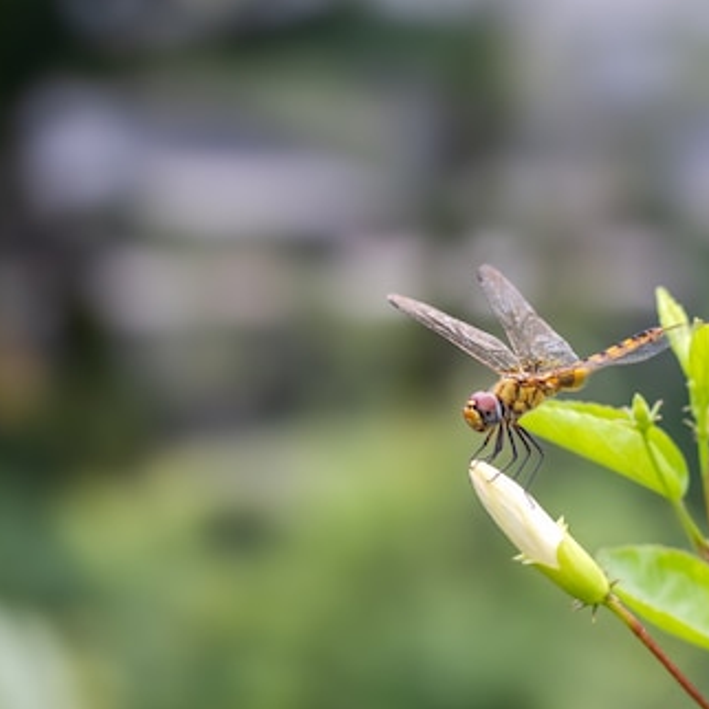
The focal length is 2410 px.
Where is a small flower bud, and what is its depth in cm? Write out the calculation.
Location: (538, 536)
Endpoints: (472, 463), (602, 602)
Size in the image = √((602 - 472)² + (602 - 463)²) = 190 px
True size ≈ 3.3 cm
Distance = focal length · true size / size in the image = 2410 · 3.3 / 190 = 41.9 cm
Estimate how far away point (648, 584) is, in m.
0.439
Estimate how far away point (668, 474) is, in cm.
42.1
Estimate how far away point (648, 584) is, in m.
0.439
